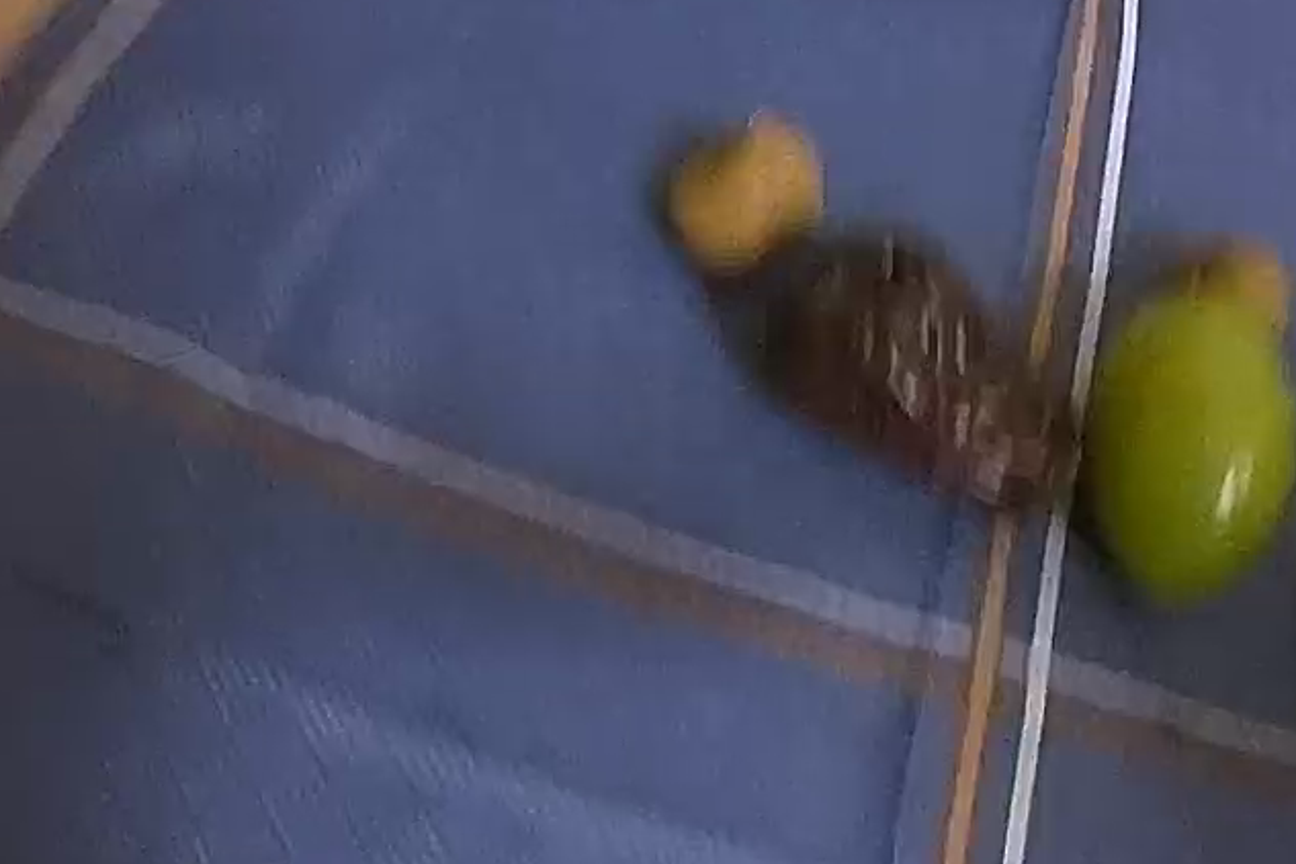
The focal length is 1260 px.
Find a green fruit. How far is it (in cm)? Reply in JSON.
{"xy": [1188, 447], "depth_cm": 19.2}
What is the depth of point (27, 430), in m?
0.170
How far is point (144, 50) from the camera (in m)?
0.201
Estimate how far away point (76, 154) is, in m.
0.190
